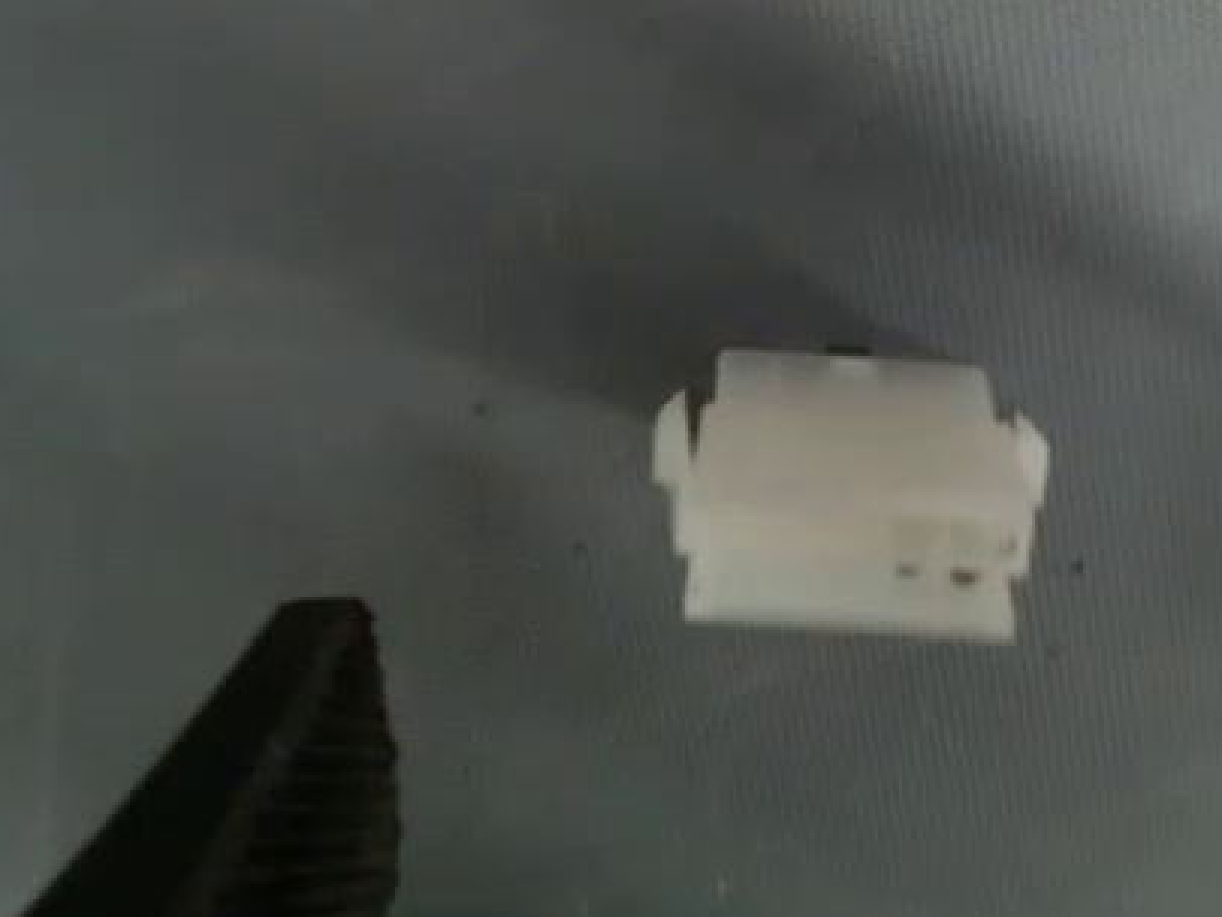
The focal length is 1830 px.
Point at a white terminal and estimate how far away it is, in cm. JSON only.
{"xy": [852, 499], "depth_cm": 12.9}
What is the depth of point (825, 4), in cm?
14.1
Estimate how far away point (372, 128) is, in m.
0.145
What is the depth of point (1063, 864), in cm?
16.7
